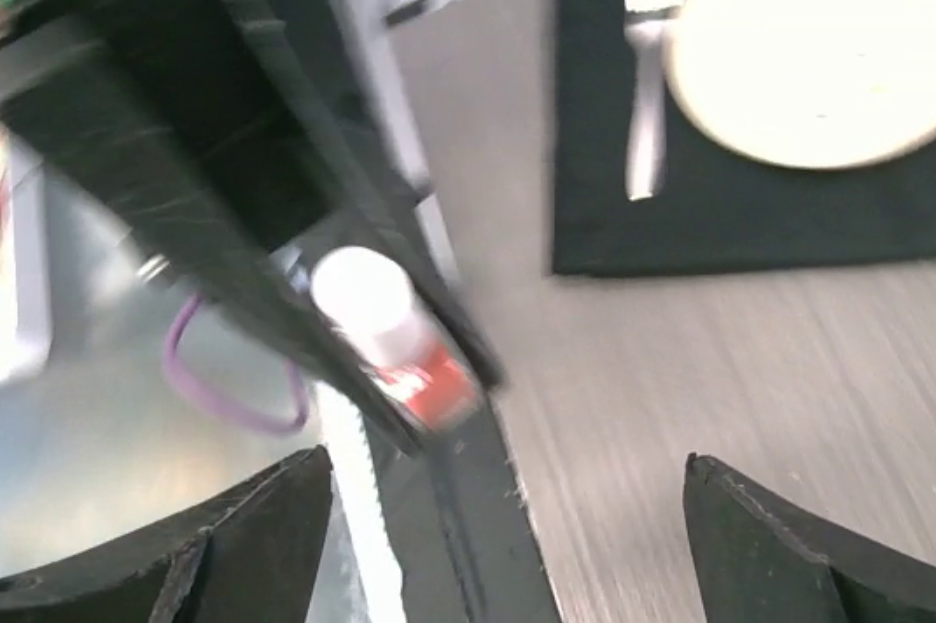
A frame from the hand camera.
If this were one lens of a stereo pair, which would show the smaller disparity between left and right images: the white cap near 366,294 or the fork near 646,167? the fork
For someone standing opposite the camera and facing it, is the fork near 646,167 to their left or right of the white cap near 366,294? left
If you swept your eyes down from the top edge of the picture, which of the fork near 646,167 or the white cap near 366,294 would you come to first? the fork
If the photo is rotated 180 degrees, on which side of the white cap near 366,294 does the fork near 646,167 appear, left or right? left
